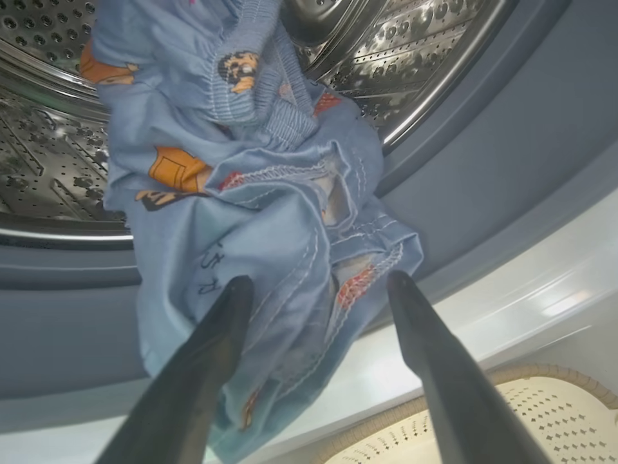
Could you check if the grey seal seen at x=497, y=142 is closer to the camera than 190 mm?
yes
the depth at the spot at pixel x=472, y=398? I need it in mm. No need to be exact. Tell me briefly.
57 mm or so.
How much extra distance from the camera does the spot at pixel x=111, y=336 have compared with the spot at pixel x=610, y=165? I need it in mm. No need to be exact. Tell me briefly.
Roughly 43 mm farther from the camera.
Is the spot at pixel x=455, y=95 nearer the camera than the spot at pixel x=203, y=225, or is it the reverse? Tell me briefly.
The spot at pixel x=203, y=225 is closest.
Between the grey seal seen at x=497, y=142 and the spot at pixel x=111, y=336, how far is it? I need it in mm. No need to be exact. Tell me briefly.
About 173 mm.
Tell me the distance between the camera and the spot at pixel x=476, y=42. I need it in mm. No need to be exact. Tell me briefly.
The camera is 135 mm from the spot at pixel x=476, y=42.
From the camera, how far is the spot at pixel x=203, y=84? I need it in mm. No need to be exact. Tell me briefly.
It's 126 mm away.
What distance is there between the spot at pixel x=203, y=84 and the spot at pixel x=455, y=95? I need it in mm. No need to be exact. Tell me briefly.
Around 109 mm.
